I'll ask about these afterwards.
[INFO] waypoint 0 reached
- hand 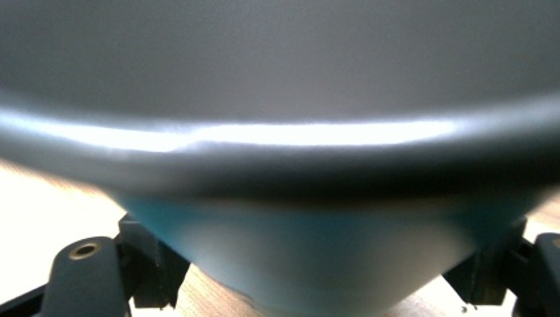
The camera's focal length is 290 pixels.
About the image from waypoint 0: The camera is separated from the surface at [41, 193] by 164 millimeters.
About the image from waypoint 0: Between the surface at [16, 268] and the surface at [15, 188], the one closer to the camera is the surface at [16, 268].
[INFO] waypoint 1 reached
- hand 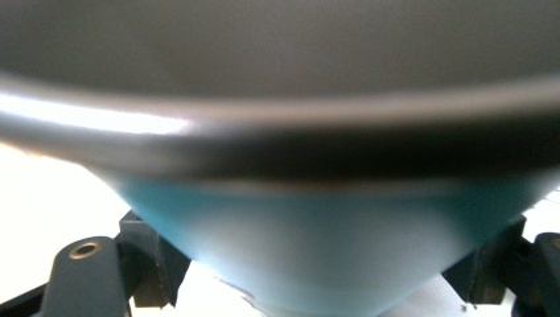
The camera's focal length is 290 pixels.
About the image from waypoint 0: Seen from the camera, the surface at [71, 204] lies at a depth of 157 millimeters.
